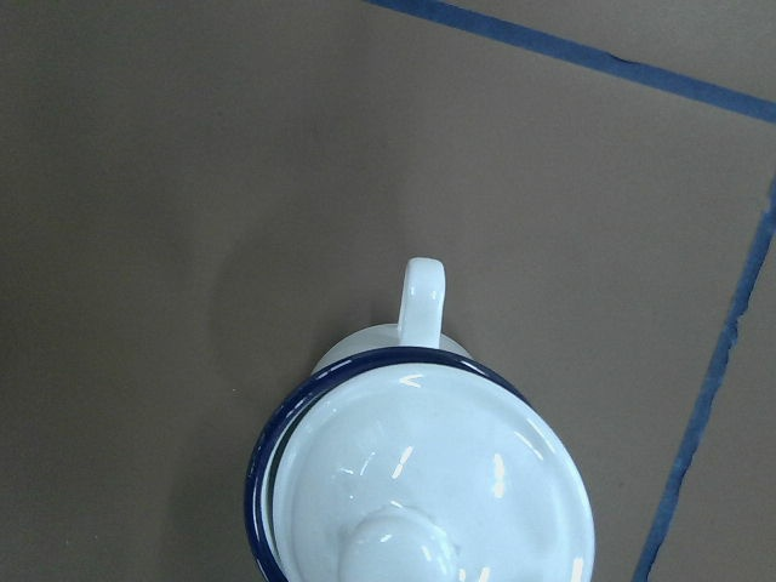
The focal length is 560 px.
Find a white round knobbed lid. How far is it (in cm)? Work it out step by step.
Position in the image: (429, 502)
Endpoints: (275, 472), (577, 472)
Span in the image = 577 − 275 = 302 px
Physical span ≈ 9.8 cm
Depth = focal length × physical span ÷ span in the image = 560 × 9.8 ÷ 302 = 18.2 cm
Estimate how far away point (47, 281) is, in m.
0.283
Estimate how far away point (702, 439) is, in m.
0.297
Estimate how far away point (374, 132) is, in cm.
27.7
